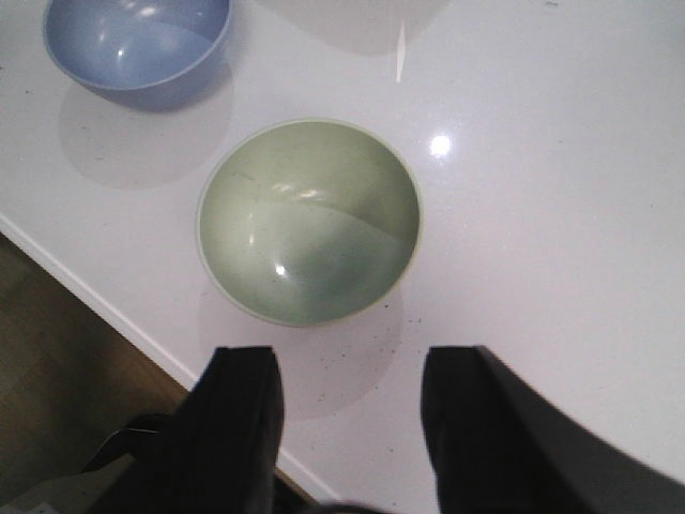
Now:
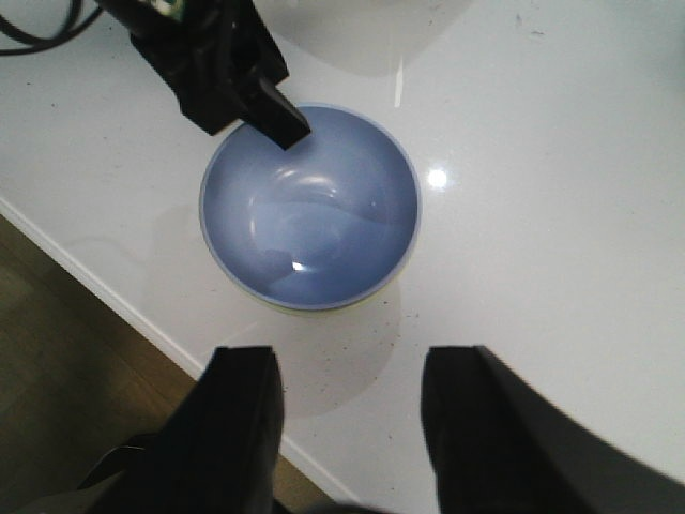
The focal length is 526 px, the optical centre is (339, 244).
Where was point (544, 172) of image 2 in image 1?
[554, 163]
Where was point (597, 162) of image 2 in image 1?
[612, 150]
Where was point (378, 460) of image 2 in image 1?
[379, 473]
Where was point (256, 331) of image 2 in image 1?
[250, 337]
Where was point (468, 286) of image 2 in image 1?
[473, 287]
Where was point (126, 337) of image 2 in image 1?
hidden
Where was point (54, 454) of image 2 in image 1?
[58, 434]
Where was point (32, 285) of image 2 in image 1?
[30, 266]
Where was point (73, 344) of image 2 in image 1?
[73, 325]
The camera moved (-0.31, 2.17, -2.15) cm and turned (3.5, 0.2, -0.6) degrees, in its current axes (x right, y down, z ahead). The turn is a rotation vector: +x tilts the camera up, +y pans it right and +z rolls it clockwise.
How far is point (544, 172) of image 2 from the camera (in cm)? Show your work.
Same point in image 1: (554, 163)
Lens distortion: small
Without the rotation = (554, 163) rotated by (-3.5, -0.2, 0.6) degrees = (551, 198)
Disparity in y = 198 - 172 = 26 px
Pixels from centre = 198 - 244 = -46 px
Depth = (focal length × move down - pixels from centre × move ahead) / disparity = (526 × 2.17 - (-46) × (-2.15)) / 26 = (1141.42 - 98.9) / 26 = 1042.52 / 26 = 40.1 cm
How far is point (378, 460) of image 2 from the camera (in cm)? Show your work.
Same point in image 1: (379, 473)
Lens distortion: small
Without the rotation = (379, 473) rotated by (-3.5, -0.2, 0.6) degrees = (376, 513)
Disparity in y = 513 - 460 = 53 px
Pixels from centre = 513 - 244 = 269 px
Depth = (focal length × move down - pixels from centre × move ahead) / disparity = (526 × 2.17 - 269 × (-2.15)) / 53 = (1141.42 - (-578.35)) / 53 = 1719.77 / 53 = 32.4 cm
